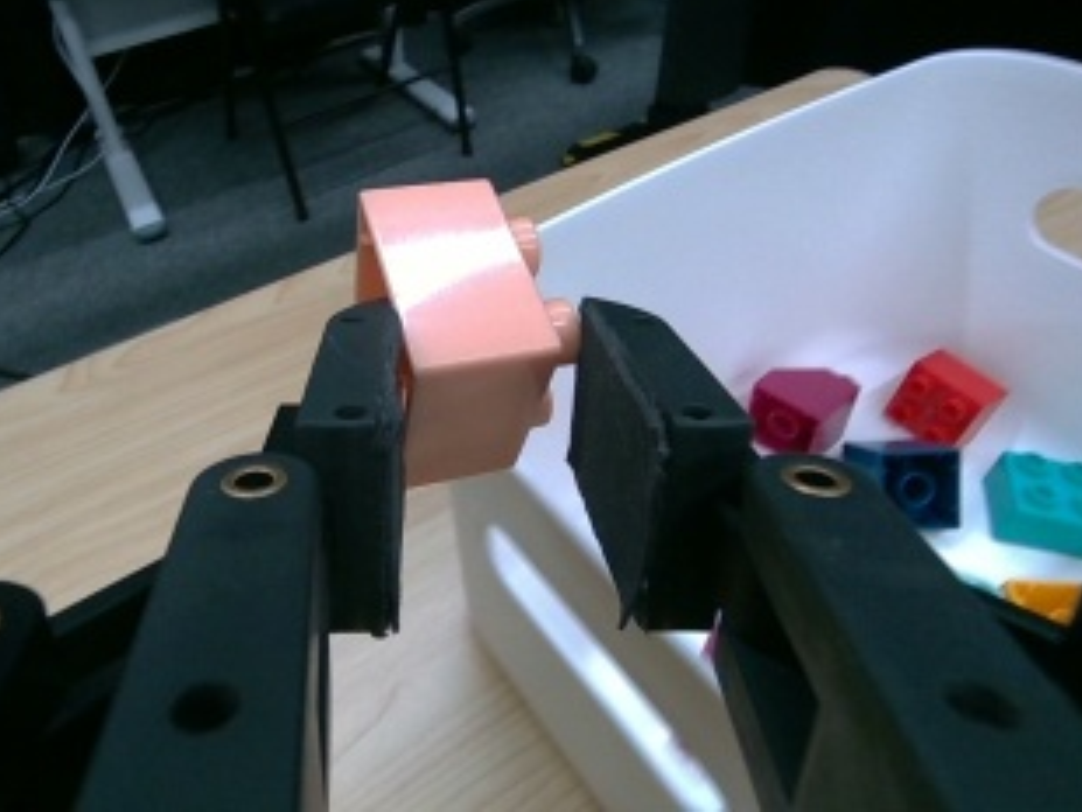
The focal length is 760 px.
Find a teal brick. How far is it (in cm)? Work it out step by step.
Position in the image: (1045, 495)
Edges: (1039, 548), (1057, 463)
Size in pixels = √((1057 - 1039)² + (548 - 463)²) = 87 px
Real size ≈ 3.4 cm
Depth = focal length × real size / size in pixels = 760 × 3.4 / 87 = 29.7 cm
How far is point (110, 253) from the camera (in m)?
1.648
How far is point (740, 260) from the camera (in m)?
0.280
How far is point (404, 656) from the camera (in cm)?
28.2
